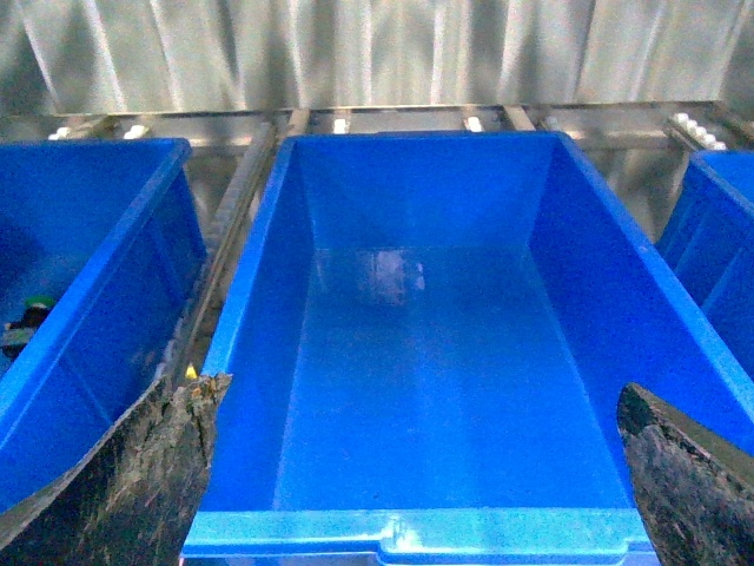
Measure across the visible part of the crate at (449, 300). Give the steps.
Actual span ≈ 35.9 cm
Opposite edges: (211, 347), (727, 349)
Apparent span = √((727 - 211)² + (349 - 347)²) = 516 px
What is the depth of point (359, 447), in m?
0.464
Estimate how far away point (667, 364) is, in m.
0.356
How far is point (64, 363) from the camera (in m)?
0.342
